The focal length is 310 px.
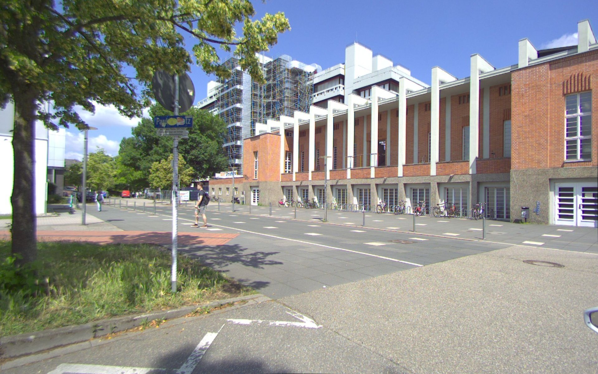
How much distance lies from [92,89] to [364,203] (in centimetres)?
2529

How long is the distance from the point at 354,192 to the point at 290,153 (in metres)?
13.6

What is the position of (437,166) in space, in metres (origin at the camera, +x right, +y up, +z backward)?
(10.79, 1.73, -24.31)

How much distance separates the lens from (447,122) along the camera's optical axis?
26.3m

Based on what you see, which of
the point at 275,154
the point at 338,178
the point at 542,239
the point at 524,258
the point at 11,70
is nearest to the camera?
the point at 11,70

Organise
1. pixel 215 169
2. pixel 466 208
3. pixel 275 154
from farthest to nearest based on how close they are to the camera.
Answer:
1. pixel 215 169
2. pixel 275 154
3. pixel 466 208

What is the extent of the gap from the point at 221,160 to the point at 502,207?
53.0 meters

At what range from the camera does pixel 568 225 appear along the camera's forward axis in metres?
15.6

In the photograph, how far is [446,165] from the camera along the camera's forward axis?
77.9 feet

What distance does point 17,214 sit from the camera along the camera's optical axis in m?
3.80

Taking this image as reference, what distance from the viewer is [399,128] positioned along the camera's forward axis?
26.9 m

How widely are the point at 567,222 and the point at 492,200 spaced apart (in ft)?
18.5

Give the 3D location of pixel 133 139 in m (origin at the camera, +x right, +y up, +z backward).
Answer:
(-34.33, 9.76, -62.89)

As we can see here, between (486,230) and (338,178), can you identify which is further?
(338,178)

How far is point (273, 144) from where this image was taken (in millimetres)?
39804

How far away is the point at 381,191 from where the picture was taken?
95.6 ft

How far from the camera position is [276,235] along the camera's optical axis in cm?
1067

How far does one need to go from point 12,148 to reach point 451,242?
1098 centimetres

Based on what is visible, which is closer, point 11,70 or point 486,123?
point 11,70

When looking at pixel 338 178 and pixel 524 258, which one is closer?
pixel 524 258

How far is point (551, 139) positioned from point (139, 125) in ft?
217

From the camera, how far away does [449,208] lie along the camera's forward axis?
21982 millimetres

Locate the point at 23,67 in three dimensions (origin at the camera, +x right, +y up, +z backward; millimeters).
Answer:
(-2650, 1118, -2920)
